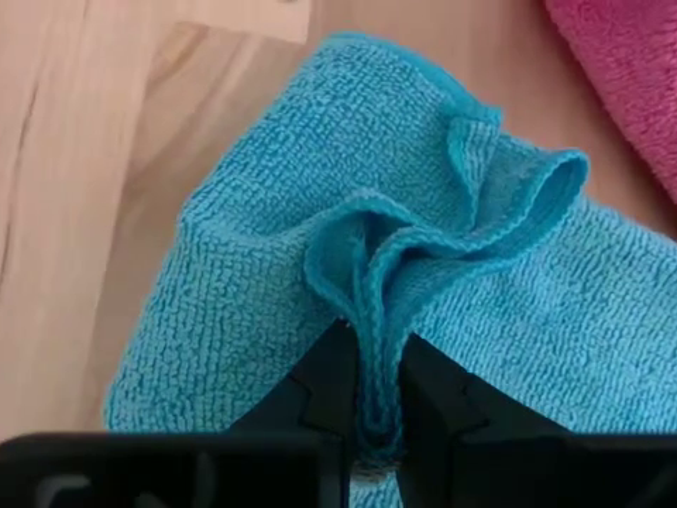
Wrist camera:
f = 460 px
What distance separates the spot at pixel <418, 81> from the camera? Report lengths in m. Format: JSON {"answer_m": 0.130}
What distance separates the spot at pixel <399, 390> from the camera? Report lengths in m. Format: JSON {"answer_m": 0.085}
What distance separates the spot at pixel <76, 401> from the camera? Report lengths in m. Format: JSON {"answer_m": 0.110}
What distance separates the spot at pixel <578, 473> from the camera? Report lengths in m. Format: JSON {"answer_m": 0.037}
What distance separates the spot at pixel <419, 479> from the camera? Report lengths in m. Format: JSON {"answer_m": 0.077}
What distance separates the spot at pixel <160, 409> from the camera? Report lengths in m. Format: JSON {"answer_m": 0.103}
